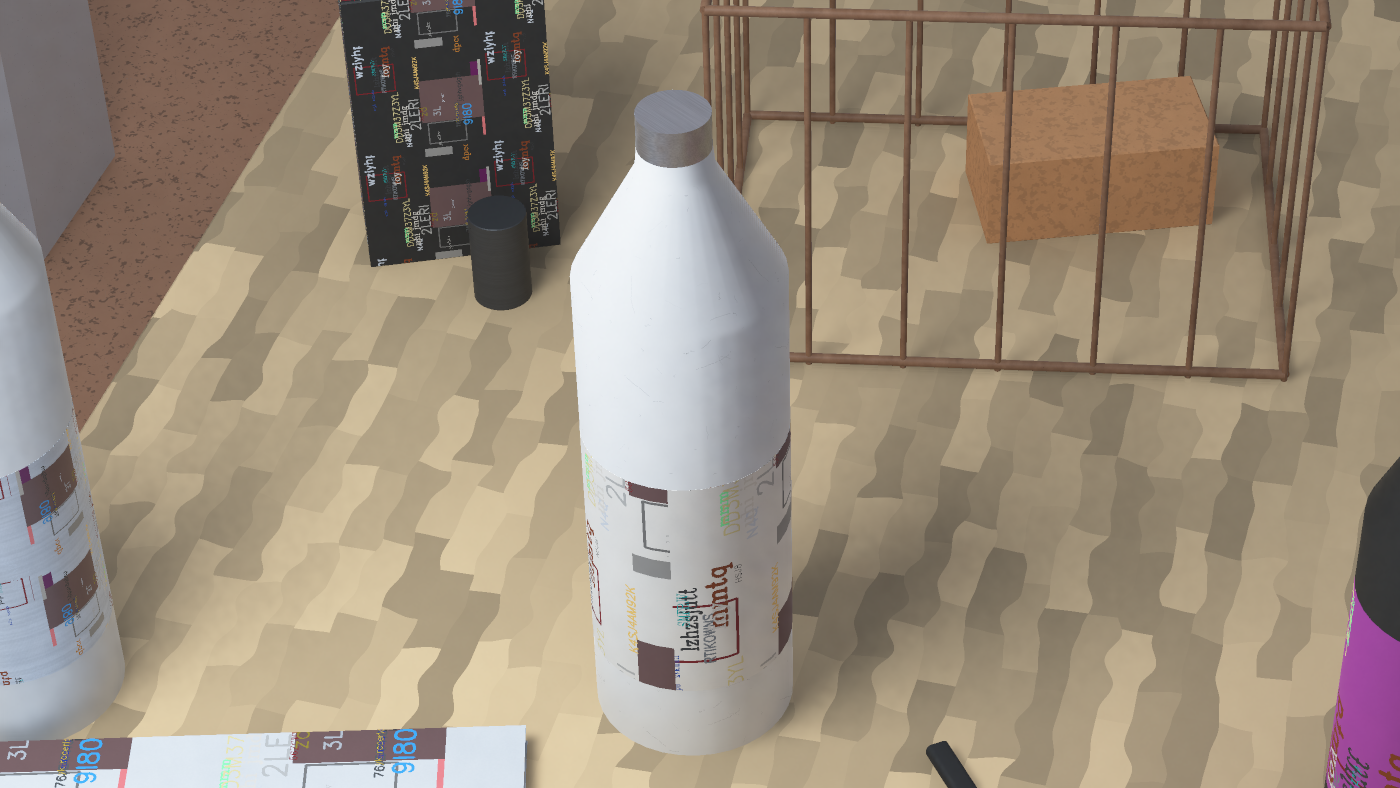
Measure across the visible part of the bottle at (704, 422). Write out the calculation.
Real span: about 8.7 cm
Opposite edges: (579, 424), (790, 421)
Apparent span = sqrt((790 - 579)^2 + (424 - 421)^2) = 211 px
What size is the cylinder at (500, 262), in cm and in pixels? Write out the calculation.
Real span: about 5.9 cm
Opposite edges: (495, 196), (505, 309)
Apparent span = sqrt((505 - 495)^2 + (309 - 196)^2) = 113 px
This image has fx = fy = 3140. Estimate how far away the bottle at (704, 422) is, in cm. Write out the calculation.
Depth = focal length * real span / apparent span = 3140 * 8.7 / 211 = 129.5 cm
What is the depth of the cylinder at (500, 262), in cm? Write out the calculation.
Depth = focal length * real span / apparent span = 3140 * 5.9 / 113 = 163.9 cm
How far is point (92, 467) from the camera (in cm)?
153.6
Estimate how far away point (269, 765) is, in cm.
136.4
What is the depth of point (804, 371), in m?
1.58
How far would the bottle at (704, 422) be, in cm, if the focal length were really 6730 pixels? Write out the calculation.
Depth = focal length * real span / apparent span = 6730 * 8.7 / 211 = 277.5 cm
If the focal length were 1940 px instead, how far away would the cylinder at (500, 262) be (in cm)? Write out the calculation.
Depth = focal length * real span / apparent span = 1940 * 5.9 / 113 = 101.3 cm
